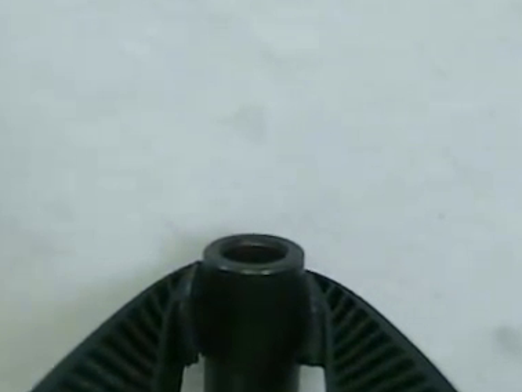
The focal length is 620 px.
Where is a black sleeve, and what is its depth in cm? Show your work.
Location: (249, 365)
Edges: (191, 338), (307, 338)
Apparent size = 307 − 191 = 116 px
Physical size ≈ 2.2 cm
Distance = focal length × physical size ÷ apparent size = 620 × 2.2 ÷ 116 = 11.8 cm
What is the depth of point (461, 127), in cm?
13.5
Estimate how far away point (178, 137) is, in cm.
13.5
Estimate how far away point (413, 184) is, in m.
0.136
